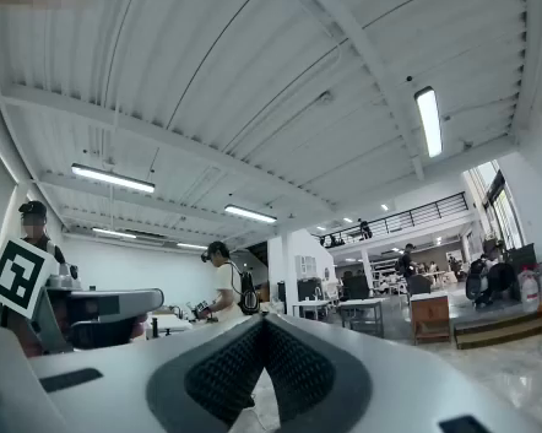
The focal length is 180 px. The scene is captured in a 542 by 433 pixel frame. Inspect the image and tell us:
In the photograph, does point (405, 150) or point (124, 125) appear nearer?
point (124, 125)

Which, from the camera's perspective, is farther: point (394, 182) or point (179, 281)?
point (179, 281)

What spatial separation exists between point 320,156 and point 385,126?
965 mm

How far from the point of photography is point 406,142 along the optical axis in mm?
2153

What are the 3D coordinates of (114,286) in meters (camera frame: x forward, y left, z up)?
(4.215, 4.601, -2.022)

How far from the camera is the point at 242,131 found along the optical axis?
2.074m

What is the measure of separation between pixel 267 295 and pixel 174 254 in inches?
129.83

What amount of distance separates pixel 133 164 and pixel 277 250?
4338mm

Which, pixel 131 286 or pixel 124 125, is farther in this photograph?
pixel 131 286

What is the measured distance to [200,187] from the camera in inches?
122.48

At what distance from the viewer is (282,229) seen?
5.087m

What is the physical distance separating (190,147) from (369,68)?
205.5 centimetres

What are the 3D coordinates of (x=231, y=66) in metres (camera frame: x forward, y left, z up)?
(1.341, 0.337, 1.302)

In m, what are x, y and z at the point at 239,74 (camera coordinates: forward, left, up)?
(1.414, 0.271, 1.274)

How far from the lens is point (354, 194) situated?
379.2 centimetres

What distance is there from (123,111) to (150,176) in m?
1.284

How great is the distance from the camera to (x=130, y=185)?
224.2 centimetres

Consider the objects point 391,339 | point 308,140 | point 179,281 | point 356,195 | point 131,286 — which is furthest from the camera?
point 179,281

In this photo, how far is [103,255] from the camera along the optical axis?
167.12 inches

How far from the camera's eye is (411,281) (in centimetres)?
292.4

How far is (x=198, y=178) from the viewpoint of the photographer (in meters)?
2.870

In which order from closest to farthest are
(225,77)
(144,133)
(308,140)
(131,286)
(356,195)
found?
(225,77) → (144,133) → (308,140) → (356,195) → (131,286)

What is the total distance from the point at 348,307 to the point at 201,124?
3872mm
